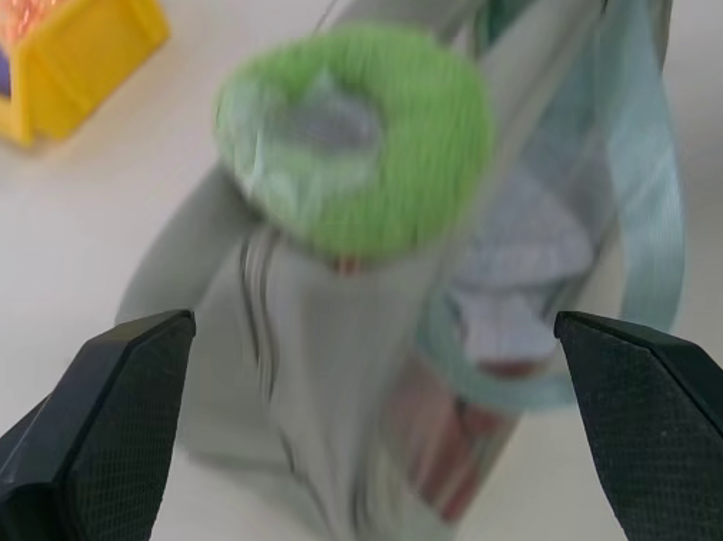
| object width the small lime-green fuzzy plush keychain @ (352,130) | 6 centimeters |
